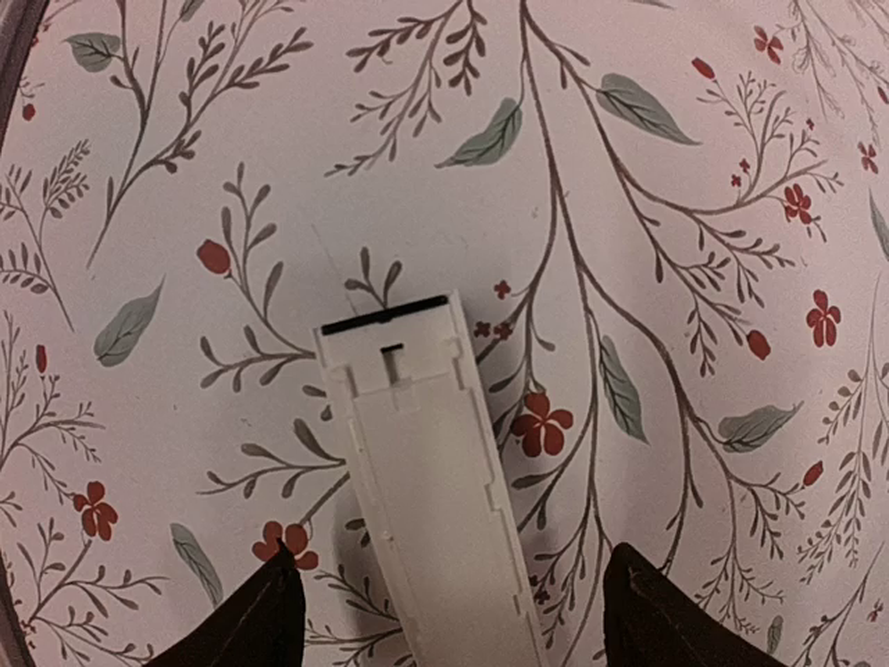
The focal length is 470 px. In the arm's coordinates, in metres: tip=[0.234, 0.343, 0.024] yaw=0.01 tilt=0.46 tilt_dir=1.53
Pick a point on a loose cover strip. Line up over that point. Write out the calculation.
Loose cover strip: at (417, 459)
Spot straight below the gripper: (452, 572)
Offset right in the image ~ -0.007 m
Offset up in the image ~ 0.028 m
Image right, in the arm's axes = (cos(yaw), sin(yaw)) = (cos(0.01), sin(0.01)) = (1.000, 0.010)
Image up, in the arm's axes = (-sin(yaw), cos(yaw)) = (-0.010, 1.000)
Move = offset right * image right + offset up * image up = -0.007 * (1.000, 0.010) + 0.028 * (-0.010, 1.000) = (-0.007, 0.028) m
Target = tip + move = (0.234, 0.343) + (-0.007, 0.028) = (0.227, 0.371) m
Distance to move = sqrt((-0.007)**2 + 0.028**2) = 0.029 m
Lined up to begin with (within 0.02 m)? 0.029 >= 0.02, so no
